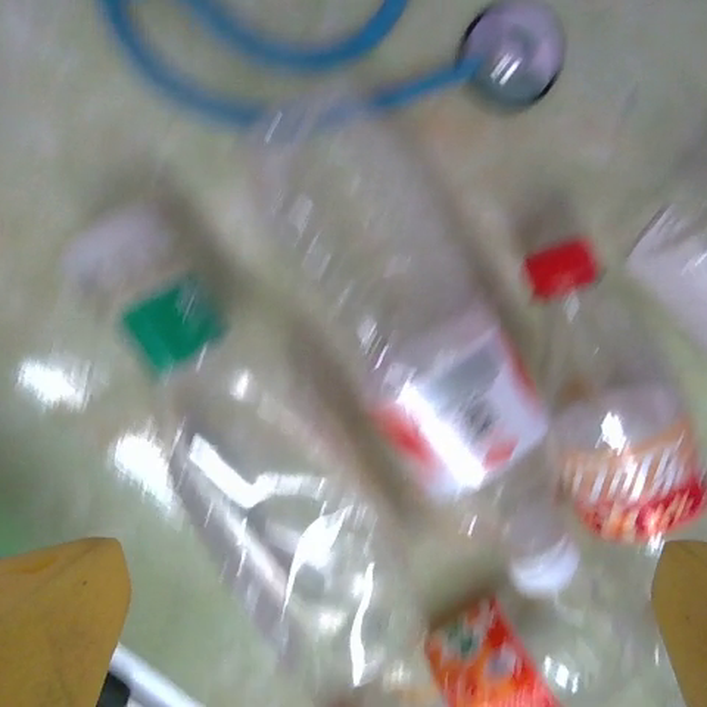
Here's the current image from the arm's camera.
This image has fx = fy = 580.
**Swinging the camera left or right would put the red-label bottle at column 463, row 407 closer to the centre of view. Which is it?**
right

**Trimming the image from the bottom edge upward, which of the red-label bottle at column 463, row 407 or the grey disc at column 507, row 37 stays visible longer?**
the grey disc

